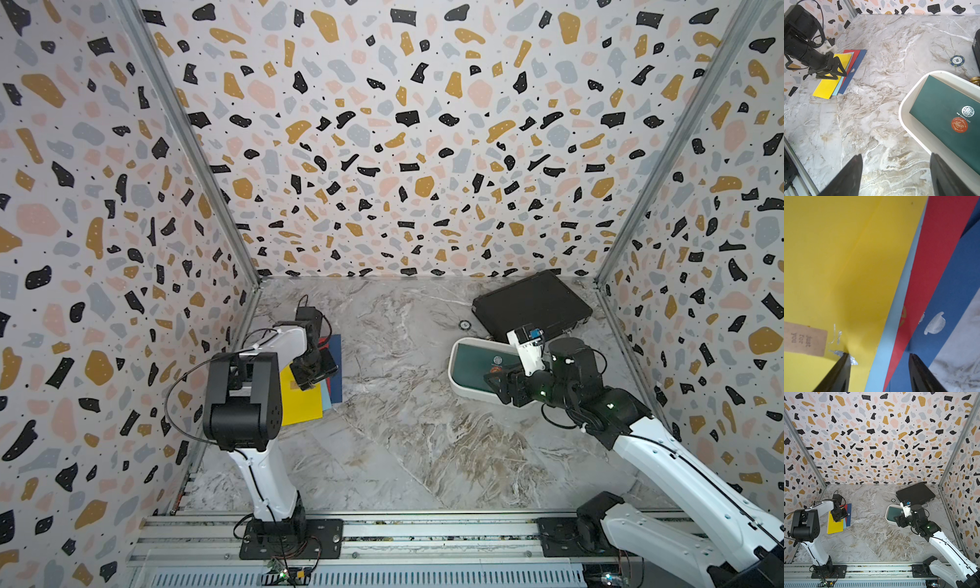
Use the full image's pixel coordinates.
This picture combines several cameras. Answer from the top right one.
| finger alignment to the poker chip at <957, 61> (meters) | 0.187 right, then 0.031 up |
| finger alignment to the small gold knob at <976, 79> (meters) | 0.197 right, then 0.003 up |
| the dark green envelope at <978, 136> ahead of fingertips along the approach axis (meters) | 0.095 |
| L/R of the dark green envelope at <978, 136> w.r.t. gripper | right |
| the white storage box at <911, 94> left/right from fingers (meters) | 0.037 right |
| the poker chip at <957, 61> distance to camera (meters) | 0.339 |
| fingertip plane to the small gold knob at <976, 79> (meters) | 0.202 |
